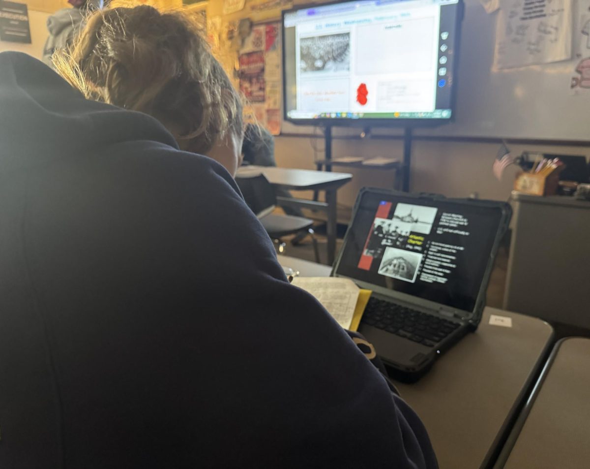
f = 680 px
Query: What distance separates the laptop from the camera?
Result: The depth is 128.9 centimetres.
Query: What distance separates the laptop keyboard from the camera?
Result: The depth is 123.5 centimetres.
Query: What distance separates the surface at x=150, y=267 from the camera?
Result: The depth is 89.6 centimetres.
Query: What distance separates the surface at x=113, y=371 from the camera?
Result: The depth is 90.5 centimetres.
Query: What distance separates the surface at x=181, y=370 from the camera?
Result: The depth is 90.0 centimetres.
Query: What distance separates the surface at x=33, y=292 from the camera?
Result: The depth is 90.4 centimetres.
